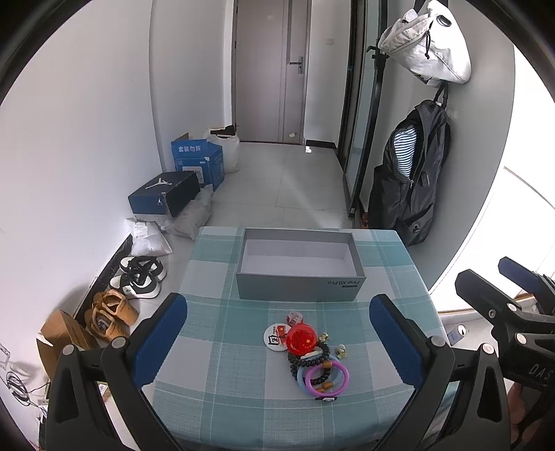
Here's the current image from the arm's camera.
How much distance separates the camera from the red round badge at 301,339? No need to be exact. Write numbers in words.
Answer:
twenty-five centimetres
How much distance separates the camera from the surface at 272,340? No need to be exact. Write numbers in words.
Answer:
twenty-six centimetres
How much distance separates the camera from the black backpack at 410,180? No need to be exact. Write numbers in words.
Answer:
forty-seven centimetres
How much distance separates the camera from the open grey box at 300,269? No need to be exact. Write numbers in words.
Answer:
thirty-six centimetres
